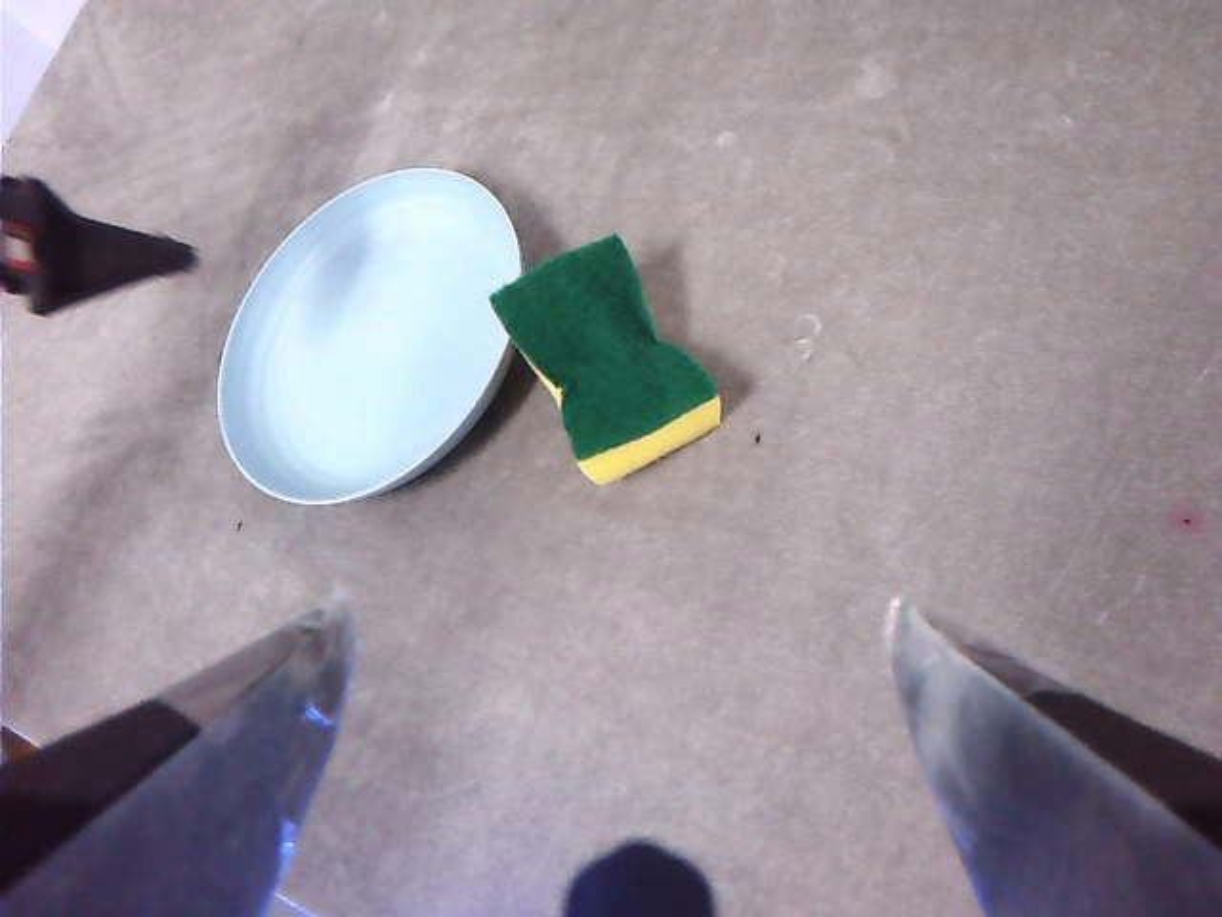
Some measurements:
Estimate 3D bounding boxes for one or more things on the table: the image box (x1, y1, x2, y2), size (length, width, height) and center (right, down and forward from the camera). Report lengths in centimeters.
1. green and yellow sponge: [491, 235, 722, 483]; [9.6, 6.3, 5.5]; [0.2, -4.3, 38.4] cm

